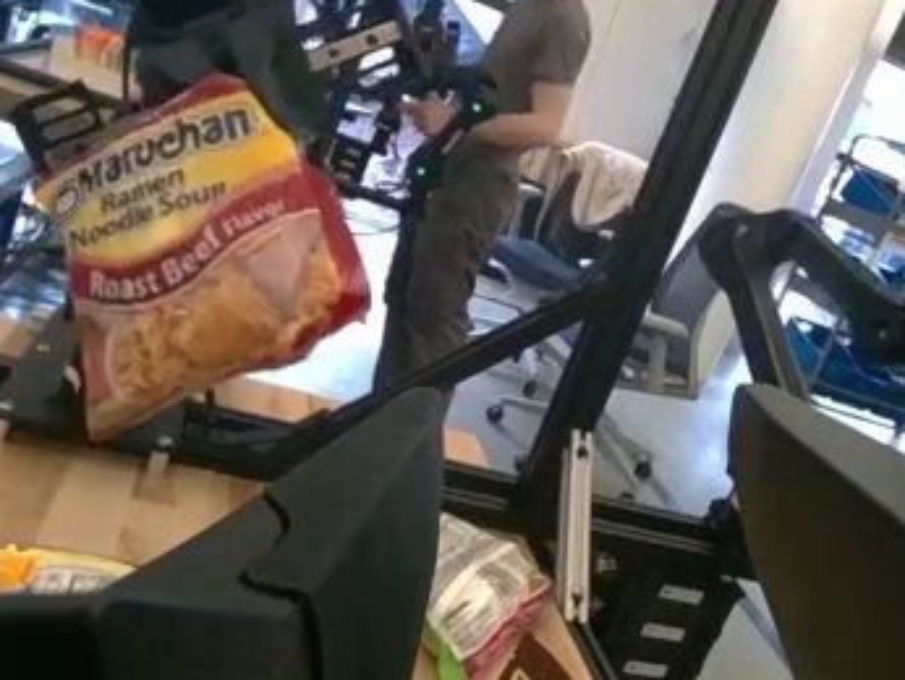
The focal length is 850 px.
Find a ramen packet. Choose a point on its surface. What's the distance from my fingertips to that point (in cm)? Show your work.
Where the fingertips would meet: at (602, 429), depth ≈ 11.0 cm
Ramen packet: at (218, 275), depth ≈ 30.4 cm
Ahead = object depth - fingertip depth = 30.4 - 11.0 = 19.4 cm
Right of the fingertips ≈ -12.0 cm
Down from the fingertips ≈ -2.1 cm
Straight-line distance = √(ahead² + right² + down²) = √(19.4² + (-12.0)² + (-2.1)²) = 22.9 cm
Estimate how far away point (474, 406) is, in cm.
314.8
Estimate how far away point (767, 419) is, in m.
0.095
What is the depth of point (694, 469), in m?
3.248
